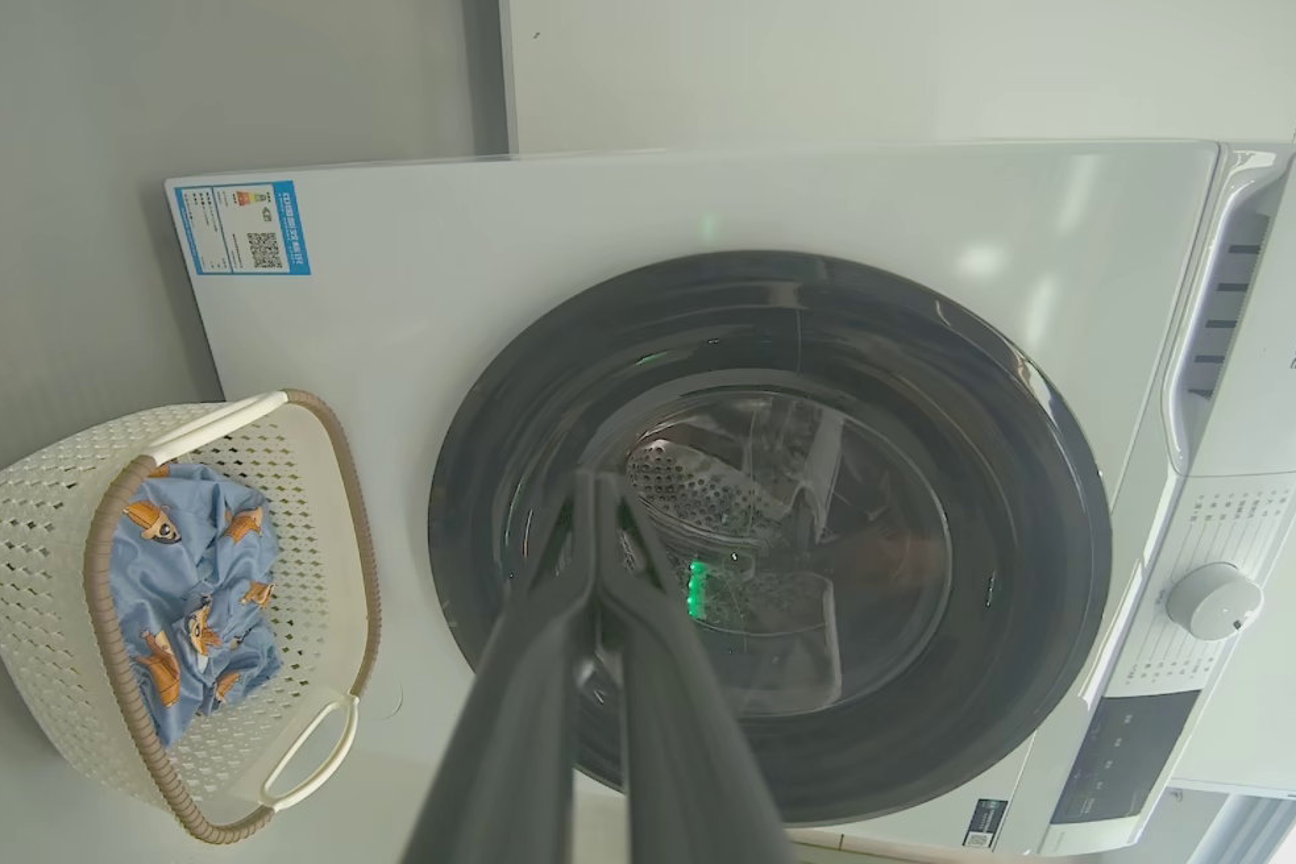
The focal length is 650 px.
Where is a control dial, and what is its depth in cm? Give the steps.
Position in the image: (1213, 601)
Endpoints: (1185, 629), (1239, 571)
Apparent size = sqrt((1239 - 1185)**2 + (629 - 571)**2) = 79 px
Real size ~ 5.3 cm
Depth = focal length * real size / apparent size = 650 * 5.3 / 79 = 43.6 cm
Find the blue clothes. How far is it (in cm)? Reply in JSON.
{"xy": [192, 576], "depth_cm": 45.3}
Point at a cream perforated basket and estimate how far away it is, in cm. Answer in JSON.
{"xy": [23, 576], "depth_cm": 35.0}
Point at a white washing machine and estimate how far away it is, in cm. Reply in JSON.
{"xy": [793, 199], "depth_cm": 38.5}
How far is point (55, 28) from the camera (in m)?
0.415
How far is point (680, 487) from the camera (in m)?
0.537
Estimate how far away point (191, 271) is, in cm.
50.0
